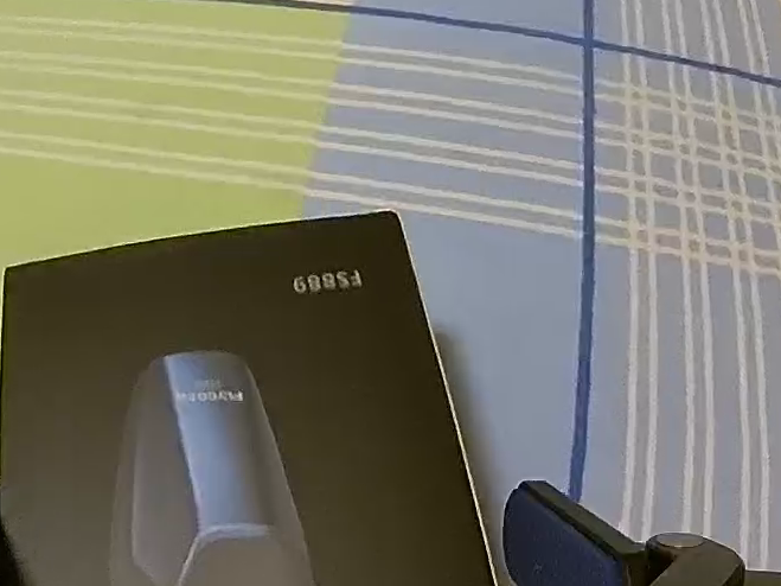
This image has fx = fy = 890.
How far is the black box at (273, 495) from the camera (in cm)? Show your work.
Real size: about 7.0 cm
Edges: (2, 520), (469, 477)
Size in pixels = sqrt((469 - 2)^2 + (520 - 477)^2) = 469 px
Depth = focal length * real size / size in pixels = 890 * 7.0 / 469 = 13.3 cm
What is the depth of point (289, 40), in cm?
26.3
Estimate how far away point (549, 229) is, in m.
0.22
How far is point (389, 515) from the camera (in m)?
0.12
